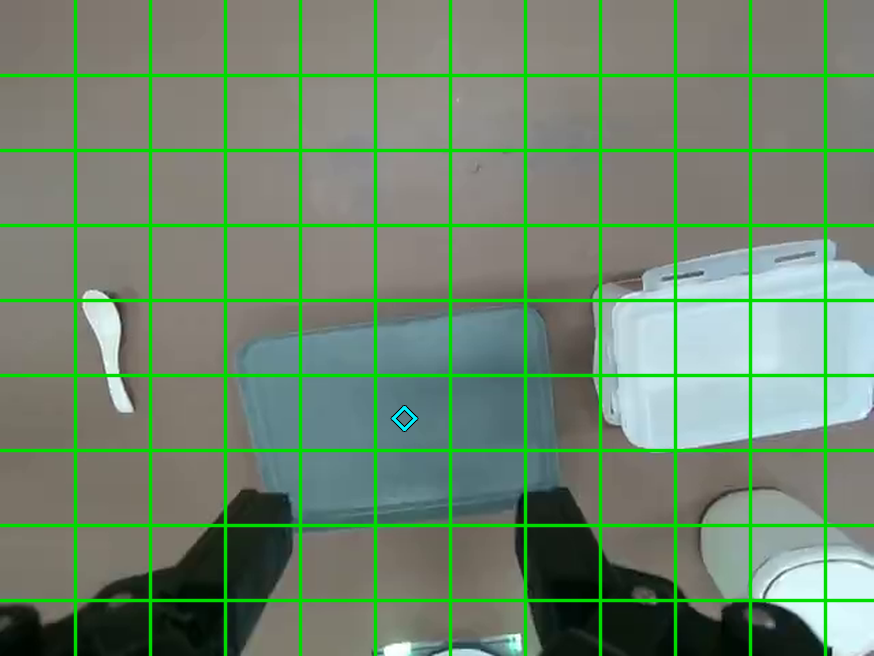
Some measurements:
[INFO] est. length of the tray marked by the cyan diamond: 0.353 m.
